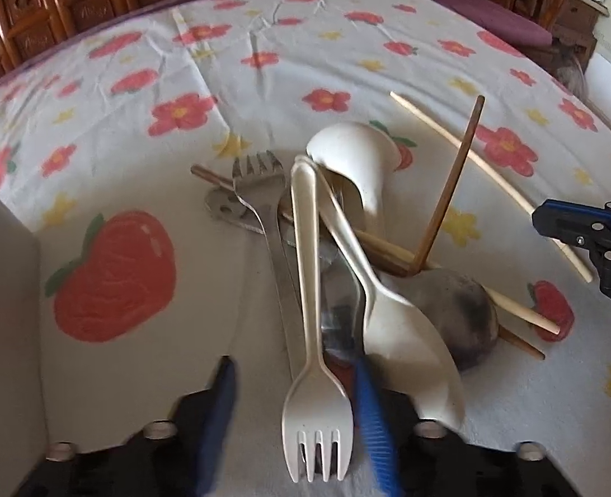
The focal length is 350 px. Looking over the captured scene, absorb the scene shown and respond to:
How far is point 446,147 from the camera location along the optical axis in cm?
21.2

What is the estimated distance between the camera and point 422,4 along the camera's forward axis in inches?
16.44

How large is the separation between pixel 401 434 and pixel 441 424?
0.039ft

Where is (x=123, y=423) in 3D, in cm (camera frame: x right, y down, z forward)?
(-7.9, 7.4, 11.9)

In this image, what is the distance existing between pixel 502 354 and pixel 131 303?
0.179m

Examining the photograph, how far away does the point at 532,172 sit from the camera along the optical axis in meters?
0.204

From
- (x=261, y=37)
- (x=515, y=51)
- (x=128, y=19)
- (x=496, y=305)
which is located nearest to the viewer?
(x=496, y=305)

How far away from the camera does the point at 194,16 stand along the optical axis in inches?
14.92

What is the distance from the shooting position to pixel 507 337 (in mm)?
139

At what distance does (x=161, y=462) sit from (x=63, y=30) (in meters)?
1.259

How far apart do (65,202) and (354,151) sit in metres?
0.188

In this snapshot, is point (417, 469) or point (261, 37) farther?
point (261, 37)

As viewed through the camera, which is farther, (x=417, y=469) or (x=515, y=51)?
(x=515, y=51)

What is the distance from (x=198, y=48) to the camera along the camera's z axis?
30.7cm

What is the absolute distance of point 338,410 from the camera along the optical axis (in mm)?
109

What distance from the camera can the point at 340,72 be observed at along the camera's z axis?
0.265m

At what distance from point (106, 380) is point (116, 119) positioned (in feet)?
0.695

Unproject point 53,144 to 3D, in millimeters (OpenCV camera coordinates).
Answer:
(-217, -97, 232)

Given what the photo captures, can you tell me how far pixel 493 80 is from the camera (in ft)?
0.910

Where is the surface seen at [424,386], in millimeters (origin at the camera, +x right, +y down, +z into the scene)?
(42, 48, 109)

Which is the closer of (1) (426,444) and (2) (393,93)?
(1) (426,444)

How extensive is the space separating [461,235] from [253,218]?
0.111 metres

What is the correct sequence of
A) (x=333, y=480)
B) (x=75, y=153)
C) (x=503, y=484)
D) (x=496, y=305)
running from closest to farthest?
(x=503, y=484) → (x=333, y=480) → (x=496, y=305) → (x=75, y=153)
